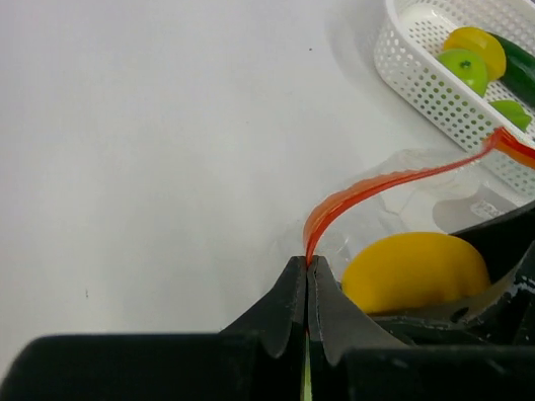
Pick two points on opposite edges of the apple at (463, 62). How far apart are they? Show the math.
Physical size ≈ 6.0 cm
Edges: (448, 50), (487, 82)
Size in pixels = √((487 - 448)² + (82 - 50)²) = 50 px
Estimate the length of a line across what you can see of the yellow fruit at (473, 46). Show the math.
Physical size ≈ 9.0 cm
Edges: (451, 32), (506, 67)
Size in pixels = √((506 - 451)² + (67 - 32)²) = 65 px
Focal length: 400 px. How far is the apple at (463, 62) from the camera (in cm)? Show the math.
Distance = focal length × physical size / size in pixels = 400 × 6.0 / 50 = 48.0 cm
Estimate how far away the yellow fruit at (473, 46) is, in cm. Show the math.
Distance = focal length × physical size / size in pixels = 400 × 9.0 / 65 = 55.4 cm
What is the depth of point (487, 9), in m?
0.564
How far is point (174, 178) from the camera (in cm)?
37.5
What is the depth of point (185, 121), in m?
0.401
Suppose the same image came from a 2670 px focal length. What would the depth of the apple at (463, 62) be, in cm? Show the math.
Distance = focal length × physical size / size in pixels = 2670 × 6.0 / 50 = 320.4 cm
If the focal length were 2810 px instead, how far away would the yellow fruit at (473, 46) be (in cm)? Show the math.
Distance = focal length × physical size / size in pixels = 2810 × 9.0 / 65 = 389.1 cm
